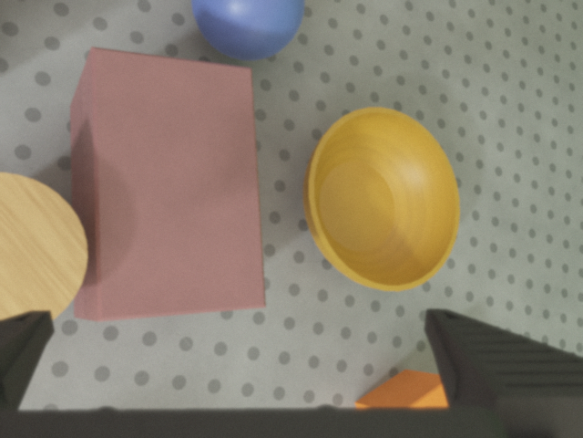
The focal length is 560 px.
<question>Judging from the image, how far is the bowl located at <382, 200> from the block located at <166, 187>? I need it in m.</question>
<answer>0.163</answer>
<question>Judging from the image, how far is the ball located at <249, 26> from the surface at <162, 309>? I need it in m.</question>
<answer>0.139</answer>
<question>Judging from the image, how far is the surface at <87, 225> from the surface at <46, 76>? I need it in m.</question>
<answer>0.092</answer>
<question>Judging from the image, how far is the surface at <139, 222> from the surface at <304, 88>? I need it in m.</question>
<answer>0.159</answer>
